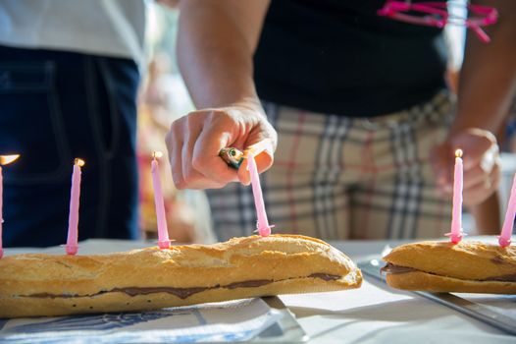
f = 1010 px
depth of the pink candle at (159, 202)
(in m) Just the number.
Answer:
0.82
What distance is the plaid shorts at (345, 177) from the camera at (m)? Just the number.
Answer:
1.30
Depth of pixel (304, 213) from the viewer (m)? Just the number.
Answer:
1.29
